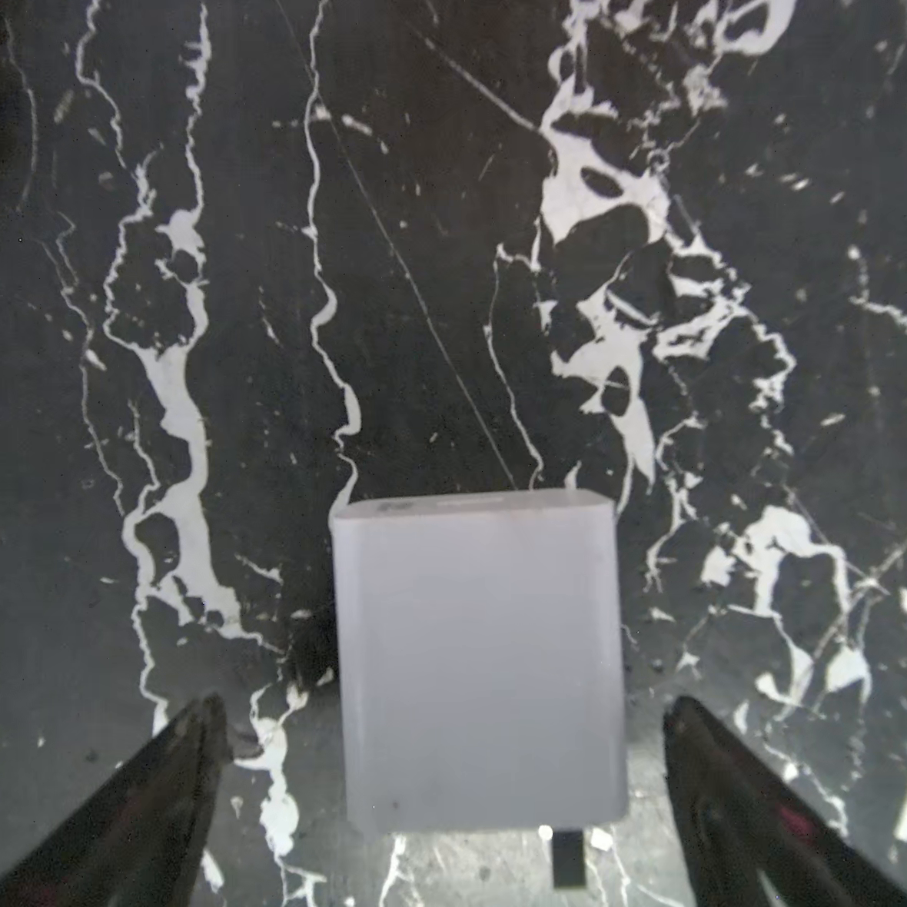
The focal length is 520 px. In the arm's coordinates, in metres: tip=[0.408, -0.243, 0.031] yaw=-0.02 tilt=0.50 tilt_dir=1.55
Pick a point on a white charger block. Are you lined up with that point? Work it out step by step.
White charger block: at (478, 662)
Where the gripper would land: (446, 726)
Gap right in the picture ~ 0.006 m
Gap up in the picture ~ 0.014 m
Picture right, in the arm's axes = (cos(yaw), sin(yaw)) = (cos(-0.02), sin(-0.02)) = (1.000, -0.020)
Picture up, in the arm's axes = (-sin(yaw), cos(yaw)) = (0.020, 1.000)
Move = gap right * picture right + gap up * picture up = 0.006 * (1.000, -0.020) + 0.014 * (0.020, 1.000) = (0.006, 0.014) m
Target = tip + move = (0.408, -0.243) + (0.006, 0.014) = (0.414, -0.229) m
Distance to move = sqrt(0.006**2 + 0.014**2) = 0.015 m
Lined up (within 0.02 m)? 0.015 < 0.02, so yes
